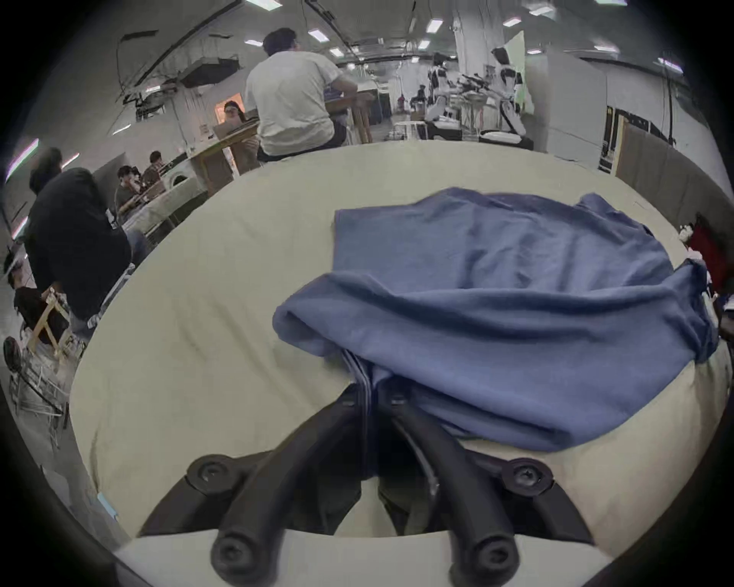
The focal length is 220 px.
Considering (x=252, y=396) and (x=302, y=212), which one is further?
(x=302, y=212)

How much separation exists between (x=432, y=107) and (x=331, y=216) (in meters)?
3.635

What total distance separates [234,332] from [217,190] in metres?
2.425

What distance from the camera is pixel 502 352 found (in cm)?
12.7

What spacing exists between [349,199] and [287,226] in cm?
12.2

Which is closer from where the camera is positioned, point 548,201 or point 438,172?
point 548,201

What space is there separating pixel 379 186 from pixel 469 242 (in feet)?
0.861

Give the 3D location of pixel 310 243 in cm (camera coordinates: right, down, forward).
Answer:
(-7.7, -6.9, 28.4)

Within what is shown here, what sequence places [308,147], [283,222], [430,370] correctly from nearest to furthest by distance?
1. [430,370]
2. [283,222]
3. [308,147]

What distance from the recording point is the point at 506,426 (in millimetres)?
100

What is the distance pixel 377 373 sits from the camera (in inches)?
4.79

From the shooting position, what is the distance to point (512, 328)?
0.132m

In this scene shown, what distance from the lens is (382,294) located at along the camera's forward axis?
0.152m

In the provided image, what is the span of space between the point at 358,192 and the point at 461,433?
0.402 meters

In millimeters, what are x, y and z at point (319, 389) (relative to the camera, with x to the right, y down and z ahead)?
(-36, 70, 148)

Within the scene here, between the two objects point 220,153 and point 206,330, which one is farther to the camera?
point 220,153

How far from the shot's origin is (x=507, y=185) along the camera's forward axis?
1.153 feet

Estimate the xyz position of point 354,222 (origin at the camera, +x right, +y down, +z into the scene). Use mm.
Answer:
(-18, -94, 277)

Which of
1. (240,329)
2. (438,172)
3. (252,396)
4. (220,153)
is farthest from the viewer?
(220,153)

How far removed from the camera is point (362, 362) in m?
0.128

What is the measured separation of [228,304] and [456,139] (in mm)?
3744

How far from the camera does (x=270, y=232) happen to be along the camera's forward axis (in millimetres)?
330

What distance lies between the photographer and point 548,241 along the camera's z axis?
7.69 inches
